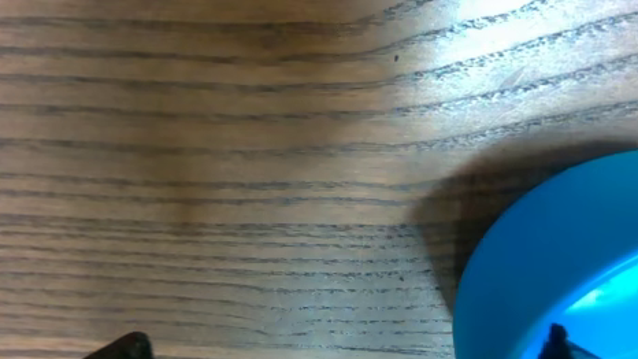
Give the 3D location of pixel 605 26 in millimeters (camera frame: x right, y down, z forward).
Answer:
(60, -32, 90)

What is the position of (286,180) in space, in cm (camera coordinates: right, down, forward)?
(-0.8, 0.0, 11.1)

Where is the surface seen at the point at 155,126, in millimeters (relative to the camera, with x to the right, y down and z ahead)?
(-39, -13, 111)

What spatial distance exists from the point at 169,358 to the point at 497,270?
0.101 meters

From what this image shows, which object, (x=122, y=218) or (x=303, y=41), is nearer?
(x=303, y=41)

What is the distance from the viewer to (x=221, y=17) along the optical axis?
100mm

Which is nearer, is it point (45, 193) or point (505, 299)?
point (505, 299)

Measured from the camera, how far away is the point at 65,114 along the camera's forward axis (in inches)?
4.45

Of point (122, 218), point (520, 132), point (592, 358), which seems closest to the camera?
point (592, 358)

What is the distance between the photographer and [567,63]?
9.4 cm

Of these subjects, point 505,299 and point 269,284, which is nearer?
point 505,299

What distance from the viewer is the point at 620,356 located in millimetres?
114

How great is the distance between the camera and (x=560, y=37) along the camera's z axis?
0.092m

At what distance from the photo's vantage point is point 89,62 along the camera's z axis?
0.108 metres

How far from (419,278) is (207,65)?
74 mm

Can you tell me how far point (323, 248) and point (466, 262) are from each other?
0.037 meters

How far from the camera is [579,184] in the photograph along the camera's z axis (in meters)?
0.087

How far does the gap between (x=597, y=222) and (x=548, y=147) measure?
0.031 m

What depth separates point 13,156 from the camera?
4.67 inches

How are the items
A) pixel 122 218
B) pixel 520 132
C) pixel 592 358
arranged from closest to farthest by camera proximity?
pixel 592 358, pixel 520 132, pixel 122 218

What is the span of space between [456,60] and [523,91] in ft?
0.055

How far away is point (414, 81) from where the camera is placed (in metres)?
0.099
